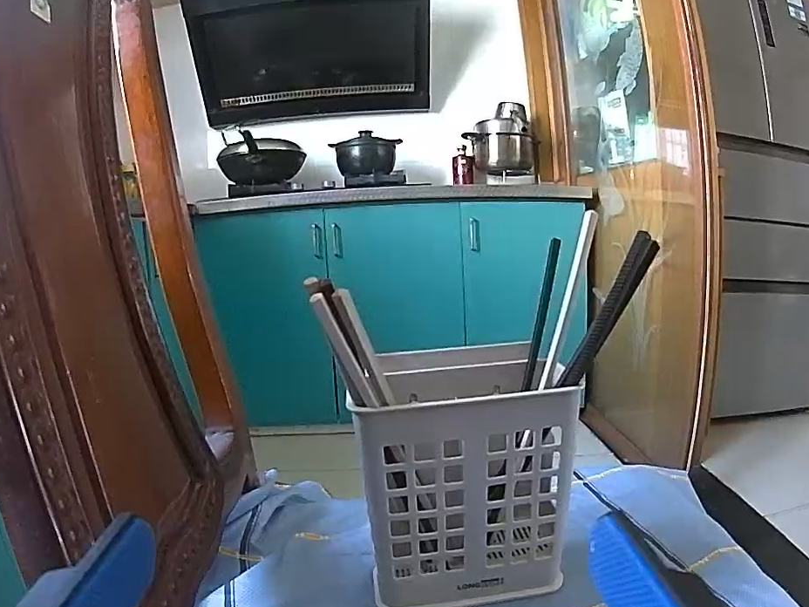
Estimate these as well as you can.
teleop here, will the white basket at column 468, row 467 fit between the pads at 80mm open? No
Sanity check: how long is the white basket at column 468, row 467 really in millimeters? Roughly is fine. 180mm
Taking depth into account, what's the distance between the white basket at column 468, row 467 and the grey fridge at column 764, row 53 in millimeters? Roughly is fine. 2019mm
